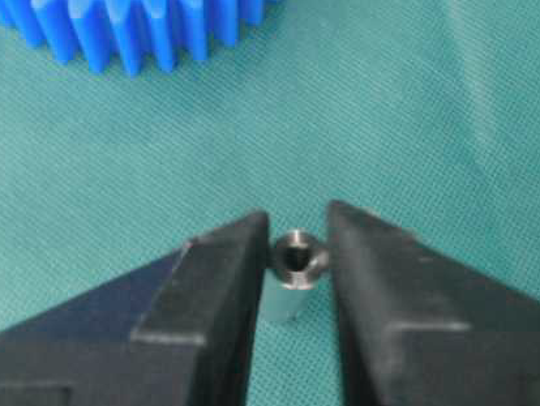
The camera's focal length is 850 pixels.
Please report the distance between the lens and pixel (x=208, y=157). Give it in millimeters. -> 205 millimeters
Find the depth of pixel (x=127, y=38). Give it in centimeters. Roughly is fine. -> 19 centimeters
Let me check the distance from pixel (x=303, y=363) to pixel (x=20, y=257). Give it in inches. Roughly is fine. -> 3 inches
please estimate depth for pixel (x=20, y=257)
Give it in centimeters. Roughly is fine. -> 20 centimeters
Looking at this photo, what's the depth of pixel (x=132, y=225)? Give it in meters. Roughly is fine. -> 0.20 meters
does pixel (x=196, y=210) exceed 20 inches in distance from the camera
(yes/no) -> No
